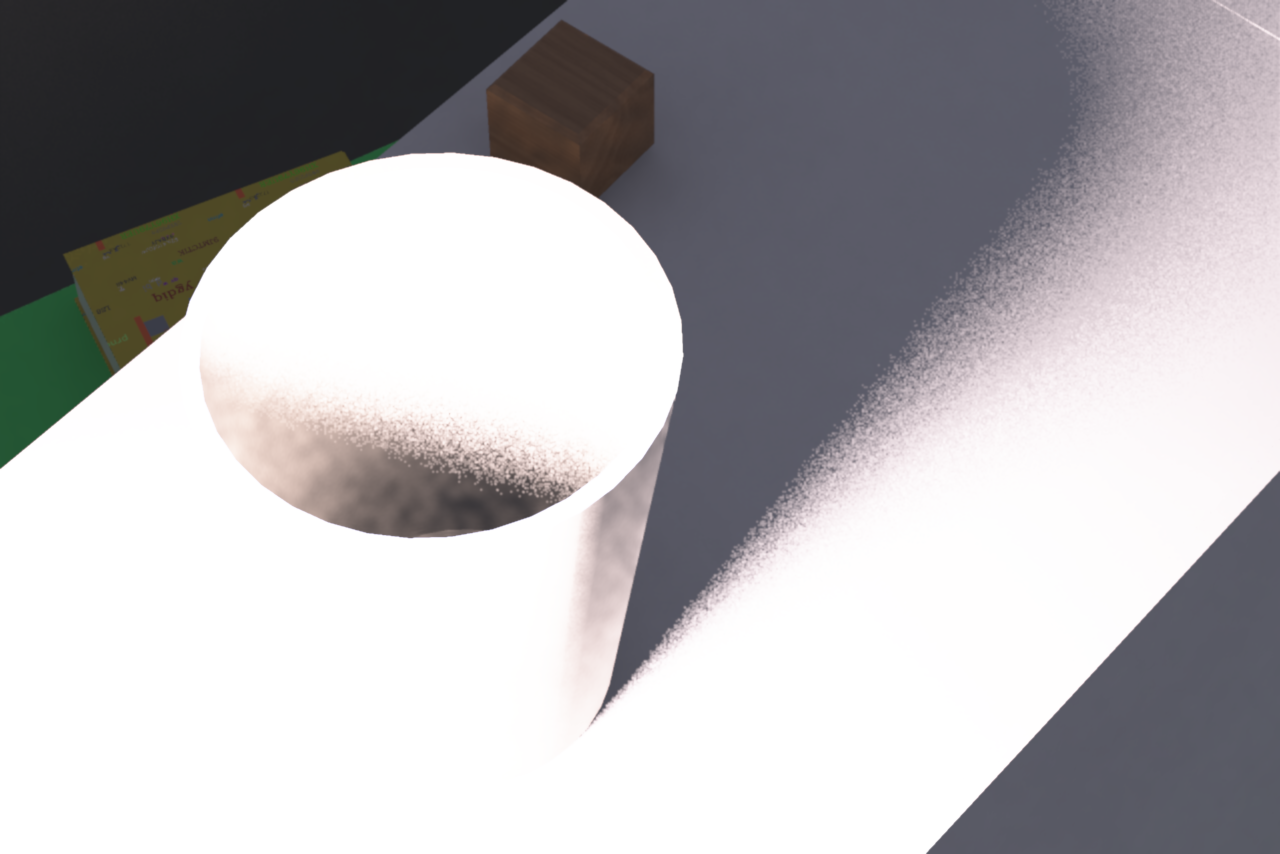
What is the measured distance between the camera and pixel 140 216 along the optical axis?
187.3 centimetres

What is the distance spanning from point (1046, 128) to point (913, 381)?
68 millimetres

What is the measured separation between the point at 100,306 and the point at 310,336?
2.627ft

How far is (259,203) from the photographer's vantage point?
1331 millimetres

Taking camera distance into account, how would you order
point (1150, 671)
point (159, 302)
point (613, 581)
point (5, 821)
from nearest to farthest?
point (613, 581) → point (5, 821) → point (1150, 671) → point (159, 302)

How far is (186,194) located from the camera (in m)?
1.880

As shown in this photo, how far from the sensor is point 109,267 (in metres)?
1.312

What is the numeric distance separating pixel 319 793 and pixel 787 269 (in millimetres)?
140

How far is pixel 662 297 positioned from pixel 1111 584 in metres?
0.121

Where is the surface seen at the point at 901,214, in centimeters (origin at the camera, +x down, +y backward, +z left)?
(-4.1, -61.3, -5.1)

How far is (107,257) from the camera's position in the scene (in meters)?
1.315

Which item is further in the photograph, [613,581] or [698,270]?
[698,270]

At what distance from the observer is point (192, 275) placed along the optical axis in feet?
4.295

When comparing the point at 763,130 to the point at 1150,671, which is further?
the point at 763,130

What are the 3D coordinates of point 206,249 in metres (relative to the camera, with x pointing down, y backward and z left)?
(-0.074, -1.317, 0.180)

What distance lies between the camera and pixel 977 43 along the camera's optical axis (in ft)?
2.096

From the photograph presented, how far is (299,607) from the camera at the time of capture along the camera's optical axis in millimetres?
493
